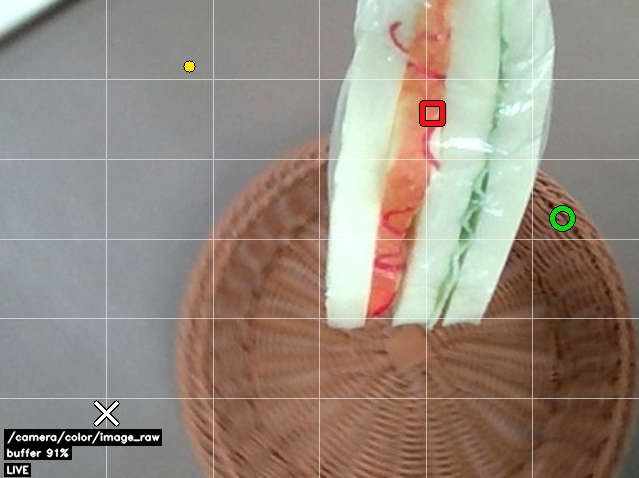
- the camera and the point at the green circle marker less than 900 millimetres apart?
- Yep.
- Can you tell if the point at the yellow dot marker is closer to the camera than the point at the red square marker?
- Nope.
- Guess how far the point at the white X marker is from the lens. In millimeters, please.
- Estimated at 453 millimetres.
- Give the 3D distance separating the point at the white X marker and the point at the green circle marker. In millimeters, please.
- Around 331 millimetres, point to point.
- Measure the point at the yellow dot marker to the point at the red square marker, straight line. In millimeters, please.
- About 400 millimetres apart.
